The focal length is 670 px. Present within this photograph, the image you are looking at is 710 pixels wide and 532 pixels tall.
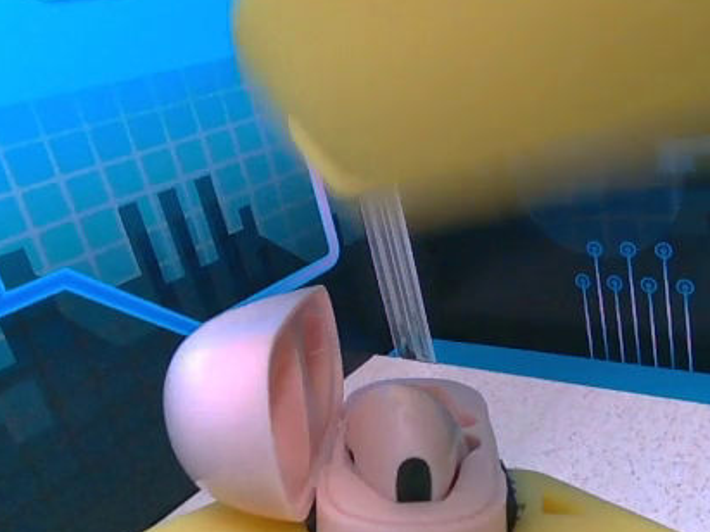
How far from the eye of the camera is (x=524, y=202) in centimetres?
74.2

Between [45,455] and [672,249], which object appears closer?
[45,455]

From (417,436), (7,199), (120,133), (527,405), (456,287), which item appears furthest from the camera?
(456,287)

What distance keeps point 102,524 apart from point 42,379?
5.85 inches

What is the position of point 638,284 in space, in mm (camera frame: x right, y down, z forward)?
(298, 19, 686)

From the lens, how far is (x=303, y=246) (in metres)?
0.795

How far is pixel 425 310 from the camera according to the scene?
90.0 cm

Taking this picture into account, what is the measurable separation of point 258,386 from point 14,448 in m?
0.591

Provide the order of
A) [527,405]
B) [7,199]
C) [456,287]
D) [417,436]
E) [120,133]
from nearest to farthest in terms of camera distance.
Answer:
[417,436] → [7,199] → [120,133] → [527,405] → [456,287]

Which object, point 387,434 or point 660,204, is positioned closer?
point 387,434

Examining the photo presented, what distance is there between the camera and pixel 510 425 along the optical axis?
0.664 meters

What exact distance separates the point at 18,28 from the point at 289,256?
346mm

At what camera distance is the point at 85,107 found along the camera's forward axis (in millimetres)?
607

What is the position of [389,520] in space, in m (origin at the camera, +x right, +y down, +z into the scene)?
(0.003, 0.023, 0.060)

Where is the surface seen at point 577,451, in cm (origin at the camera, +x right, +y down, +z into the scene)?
(20.3, 16.9, 59.9)

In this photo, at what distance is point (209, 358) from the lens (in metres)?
0.069

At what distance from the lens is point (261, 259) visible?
0.752m

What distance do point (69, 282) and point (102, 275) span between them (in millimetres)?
30

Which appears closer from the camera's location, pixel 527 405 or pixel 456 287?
pixel 527 405

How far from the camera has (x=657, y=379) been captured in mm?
682

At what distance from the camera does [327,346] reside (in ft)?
0.299

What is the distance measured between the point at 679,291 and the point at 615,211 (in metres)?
0.103

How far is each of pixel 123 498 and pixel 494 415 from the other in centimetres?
36.8
